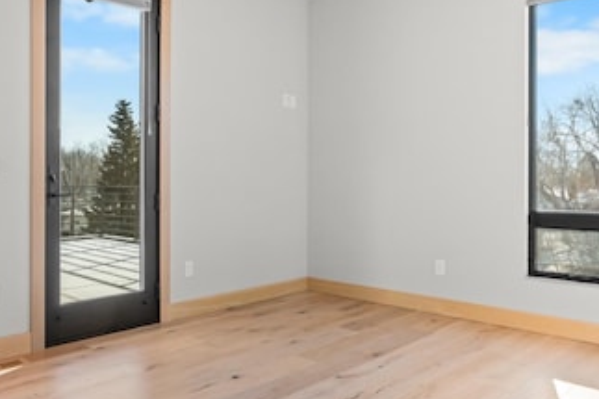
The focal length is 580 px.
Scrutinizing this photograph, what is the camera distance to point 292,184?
5.22 m

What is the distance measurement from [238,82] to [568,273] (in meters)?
2.76

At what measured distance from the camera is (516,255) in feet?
13.7

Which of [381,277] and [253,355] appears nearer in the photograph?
[253,355]

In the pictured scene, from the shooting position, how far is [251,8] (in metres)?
4.80

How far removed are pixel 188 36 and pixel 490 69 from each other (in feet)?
7.15

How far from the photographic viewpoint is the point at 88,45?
3.69 meters

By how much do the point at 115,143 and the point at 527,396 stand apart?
2.84m

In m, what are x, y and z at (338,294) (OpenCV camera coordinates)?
(0.33, 0.83, 5.17)

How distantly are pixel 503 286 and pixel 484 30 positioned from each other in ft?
5.94

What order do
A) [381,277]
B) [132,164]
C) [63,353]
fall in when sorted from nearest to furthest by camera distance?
[63,353] < [132,164] < [381,277]

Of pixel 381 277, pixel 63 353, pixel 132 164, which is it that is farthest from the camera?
pixel 381 277

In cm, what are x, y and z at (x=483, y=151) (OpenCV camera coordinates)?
(129, -34, 432)

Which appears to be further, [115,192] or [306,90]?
[306,90]

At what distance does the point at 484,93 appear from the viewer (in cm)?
430

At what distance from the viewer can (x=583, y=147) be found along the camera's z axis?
13.2 ft

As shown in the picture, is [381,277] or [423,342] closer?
[423,342]

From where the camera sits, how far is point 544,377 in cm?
314

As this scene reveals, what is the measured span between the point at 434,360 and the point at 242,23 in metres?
2.97

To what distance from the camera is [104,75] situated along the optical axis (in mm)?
3784

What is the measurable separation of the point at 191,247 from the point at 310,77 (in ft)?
6.67

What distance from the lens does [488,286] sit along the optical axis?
4293mm

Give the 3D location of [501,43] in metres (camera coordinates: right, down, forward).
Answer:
(1.39, -1.08, 4.23)
